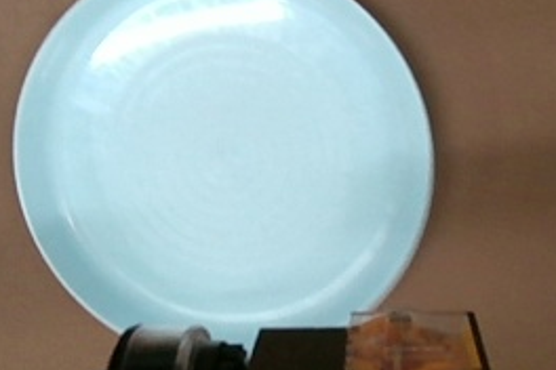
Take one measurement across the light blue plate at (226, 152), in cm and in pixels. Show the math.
Physical span ≈ 18.2 cm
Opposite edges: (15, 146), (430, 146)
Span in the image = 430 − 15 = 415 px
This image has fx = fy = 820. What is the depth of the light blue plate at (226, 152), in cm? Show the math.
Depth = focal length × physical span ÷ span in the image = 820 × 18.2 ÷ 415 = 36.0 cm
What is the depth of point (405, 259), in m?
0.36
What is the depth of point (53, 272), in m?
0.37
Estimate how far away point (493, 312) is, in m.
0.38
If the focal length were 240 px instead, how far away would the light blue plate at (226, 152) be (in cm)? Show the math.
Depth = focal length × physical span ÷ span in the image = 240 × 18.2 ÷ 415 = 10.5 cm
